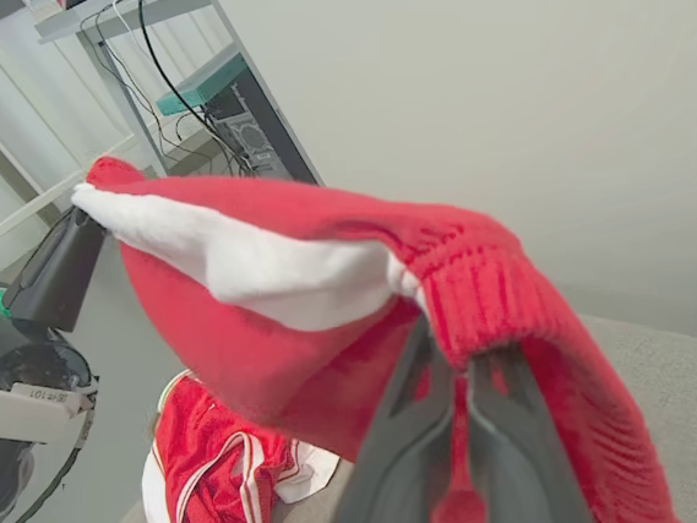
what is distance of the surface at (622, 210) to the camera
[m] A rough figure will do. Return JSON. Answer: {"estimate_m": 0.75}
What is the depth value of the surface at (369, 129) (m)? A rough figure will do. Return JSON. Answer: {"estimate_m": 1.01}
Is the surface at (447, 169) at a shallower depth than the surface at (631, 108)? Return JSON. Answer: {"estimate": false}
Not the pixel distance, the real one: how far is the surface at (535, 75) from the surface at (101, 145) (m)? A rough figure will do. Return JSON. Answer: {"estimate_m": 1.90}
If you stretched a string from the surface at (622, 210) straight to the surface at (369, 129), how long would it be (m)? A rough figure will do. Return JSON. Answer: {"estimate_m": 0.44}
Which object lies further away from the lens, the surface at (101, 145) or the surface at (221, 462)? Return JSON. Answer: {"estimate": "surface at (101, 145)"}
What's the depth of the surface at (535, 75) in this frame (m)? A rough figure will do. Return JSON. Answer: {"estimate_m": 0.71}
